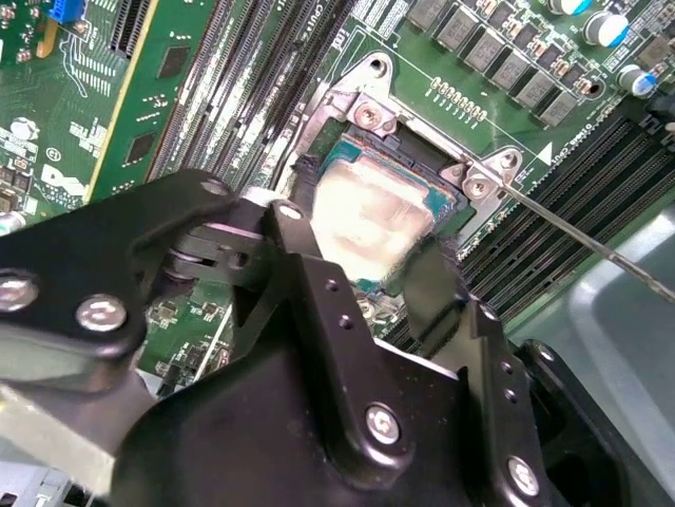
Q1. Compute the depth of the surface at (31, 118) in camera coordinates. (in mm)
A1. 144mm.

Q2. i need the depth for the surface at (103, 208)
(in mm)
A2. 79mm.

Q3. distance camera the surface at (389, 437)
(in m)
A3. 0.060m.

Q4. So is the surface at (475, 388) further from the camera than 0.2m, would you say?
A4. No.

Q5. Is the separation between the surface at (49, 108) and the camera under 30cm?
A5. Yes.

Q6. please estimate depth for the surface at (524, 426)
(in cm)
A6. 7.8cm.

